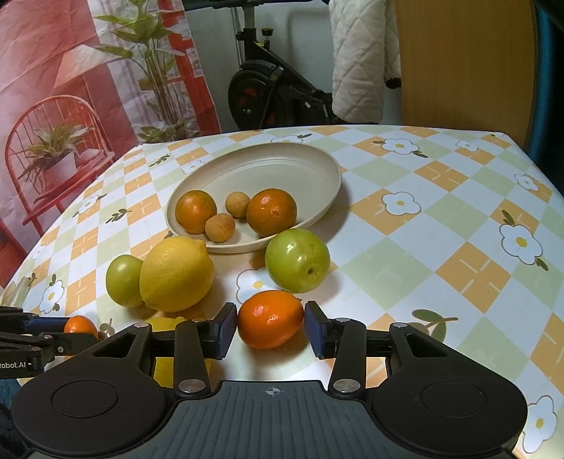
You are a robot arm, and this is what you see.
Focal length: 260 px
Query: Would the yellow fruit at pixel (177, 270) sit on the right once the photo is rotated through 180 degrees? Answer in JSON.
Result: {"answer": "yes"}
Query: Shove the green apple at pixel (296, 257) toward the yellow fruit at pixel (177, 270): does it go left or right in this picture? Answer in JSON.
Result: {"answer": "left"}
